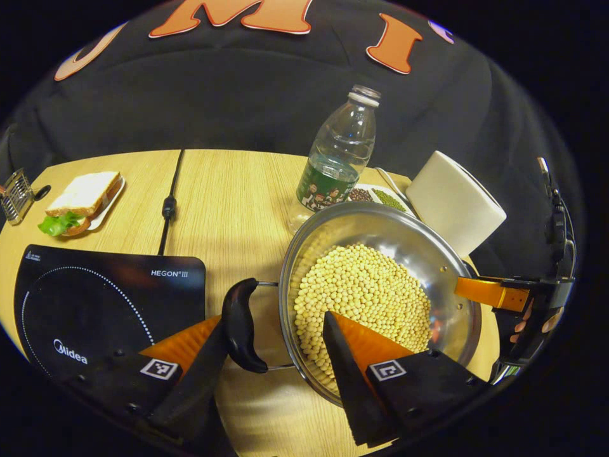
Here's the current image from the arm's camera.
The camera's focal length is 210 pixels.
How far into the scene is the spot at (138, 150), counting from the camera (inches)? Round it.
14 inches
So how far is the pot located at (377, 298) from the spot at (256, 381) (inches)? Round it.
7 inches
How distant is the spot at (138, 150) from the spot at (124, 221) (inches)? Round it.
12 inches
